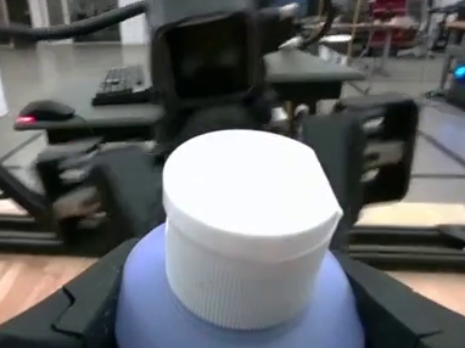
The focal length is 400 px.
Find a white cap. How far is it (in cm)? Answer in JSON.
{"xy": [252, 209], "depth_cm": 5.9}
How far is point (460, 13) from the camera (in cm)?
423.1
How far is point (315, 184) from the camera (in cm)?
6.4
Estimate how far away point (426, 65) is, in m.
4.818
